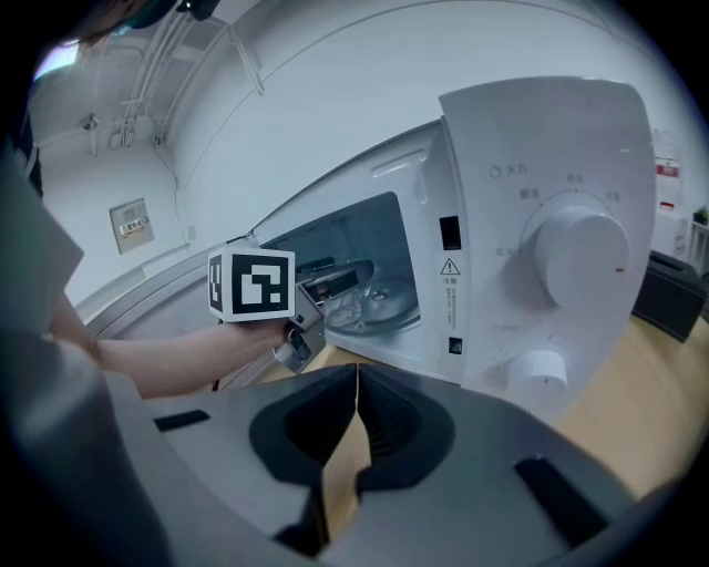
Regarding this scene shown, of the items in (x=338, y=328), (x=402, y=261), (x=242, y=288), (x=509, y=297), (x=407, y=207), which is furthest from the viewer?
(x=402, y=261)

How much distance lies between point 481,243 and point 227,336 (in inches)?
8.82

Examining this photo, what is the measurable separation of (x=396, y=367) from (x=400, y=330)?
0.06 metres

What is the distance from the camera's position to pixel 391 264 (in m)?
0.46

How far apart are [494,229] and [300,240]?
372mm

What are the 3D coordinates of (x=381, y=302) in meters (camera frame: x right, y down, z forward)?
(0.049, 0.037, 0.333)

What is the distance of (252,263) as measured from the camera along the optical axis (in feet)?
0.44

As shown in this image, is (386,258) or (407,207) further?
(386,258)

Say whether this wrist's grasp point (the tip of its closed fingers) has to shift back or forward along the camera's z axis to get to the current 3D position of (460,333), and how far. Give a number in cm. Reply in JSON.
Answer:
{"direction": "forward", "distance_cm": 2.3}

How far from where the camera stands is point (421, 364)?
191mm

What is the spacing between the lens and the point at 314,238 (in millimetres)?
404

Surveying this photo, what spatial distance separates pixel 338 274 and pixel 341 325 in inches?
5.31

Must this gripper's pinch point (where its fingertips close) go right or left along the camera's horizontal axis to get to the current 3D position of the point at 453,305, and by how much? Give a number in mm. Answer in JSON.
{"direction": "right", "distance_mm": 83}

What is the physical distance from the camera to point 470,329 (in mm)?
92

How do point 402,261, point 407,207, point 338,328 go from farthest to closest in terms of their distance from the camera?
point 402,261 > point 338,328 > point 407,207

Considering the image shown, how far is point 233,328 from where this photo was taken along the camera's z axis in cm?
15.2

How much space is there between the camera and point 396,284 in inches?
15.11

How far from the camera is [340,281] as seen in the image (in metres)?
0.20

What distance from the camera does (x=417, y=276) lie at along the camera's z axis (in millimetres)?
132

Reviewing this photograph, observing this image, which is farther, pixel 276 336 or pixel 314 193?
pixel 276 336

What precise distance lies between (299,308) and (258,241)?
7.80 inches

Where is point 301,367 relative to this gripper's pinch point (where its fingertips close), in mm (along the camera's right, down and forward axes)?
(-67, 57, 96)

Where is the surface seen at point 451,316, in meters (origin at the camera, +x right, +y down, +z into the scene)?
(0.078, 0.026, 0.128)

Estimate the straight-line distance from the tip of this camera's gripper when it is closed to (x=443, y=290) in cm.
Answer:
9.0

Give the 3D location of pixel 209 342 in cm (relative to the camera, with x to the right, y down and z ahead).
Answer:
(-15.5, 6.2, 13.7)

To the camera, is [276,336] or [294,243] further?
[294,243]

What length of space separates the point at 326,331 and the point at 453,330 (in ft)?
0.74
